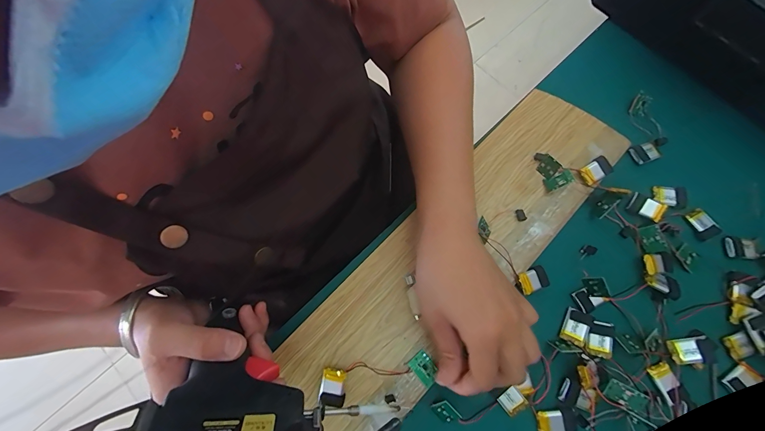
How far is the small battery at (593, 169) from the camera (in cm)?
34.7
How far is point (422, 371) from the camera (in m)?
0.288
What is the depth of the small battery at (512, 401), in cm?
28.9
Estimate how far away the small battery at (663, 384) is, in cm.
29.9
